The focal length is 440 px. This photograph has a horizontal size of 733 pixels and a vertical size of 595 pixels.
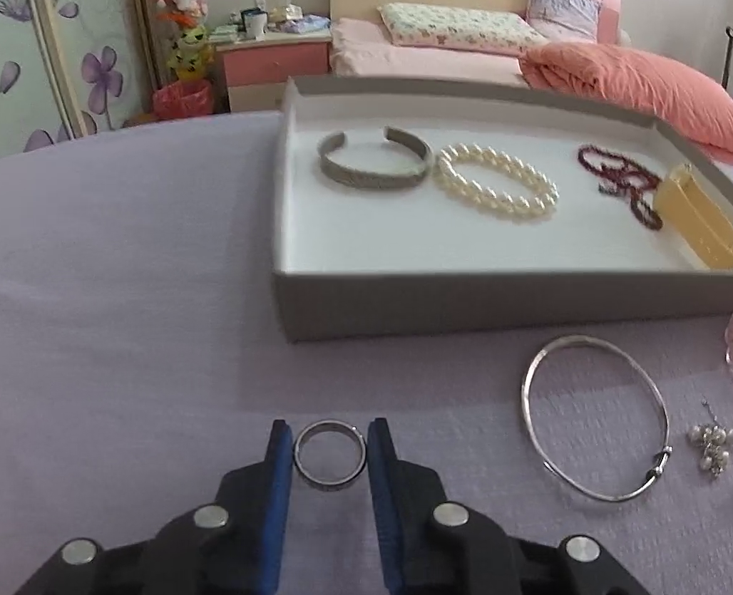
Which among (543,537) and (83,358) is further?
(83,358)

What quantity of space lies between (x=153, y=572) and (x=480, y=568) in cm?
5.5

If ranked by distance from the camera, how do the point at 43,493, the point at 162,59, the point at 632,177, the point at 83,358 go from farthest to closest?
1. the point at 162,59
2. the point at 632,177
3. the point at 83,358
4. the point at 43,493

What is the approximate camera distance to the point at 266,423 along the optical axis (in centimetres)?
14.1

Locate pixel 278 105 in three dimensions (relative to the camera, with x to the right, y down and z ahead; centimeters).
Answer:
(-36.4, -83.6, 173.6)

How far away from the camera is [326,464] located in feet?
0.429

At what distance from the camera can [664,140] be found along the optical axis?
0.308m

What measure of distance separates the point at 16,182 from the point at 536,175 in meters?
0.385

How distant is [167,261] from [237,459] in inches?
4.33

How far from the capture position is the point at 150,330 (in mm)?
166

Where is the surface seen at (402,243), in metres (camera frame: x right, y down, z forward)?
(0.017, -0.026, 0.206)

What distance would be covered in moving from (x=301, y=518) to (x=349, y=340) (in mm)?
70

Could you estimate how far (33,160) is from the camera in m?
0.285

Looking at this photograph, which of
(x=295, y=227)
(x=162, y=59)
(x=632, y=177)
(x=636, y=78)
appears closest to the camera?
(x=295, y=227)

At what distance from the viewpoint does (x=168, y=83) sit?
70.77 inches

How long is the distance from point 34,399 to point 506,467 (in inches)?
7.25

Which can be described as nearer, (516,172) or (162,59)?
(516,172)

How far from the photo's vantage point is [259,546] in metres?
0.069

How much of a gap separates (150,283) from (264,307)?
0.059m

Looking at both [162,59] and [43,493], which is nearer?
[43,493]

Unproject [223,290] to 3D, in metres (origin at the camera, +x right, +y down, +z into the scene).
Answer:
(-0.062, -0.004, 0.183)

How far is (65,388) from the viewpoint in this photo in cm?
14.3

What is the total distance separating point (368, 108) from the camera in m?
0.296
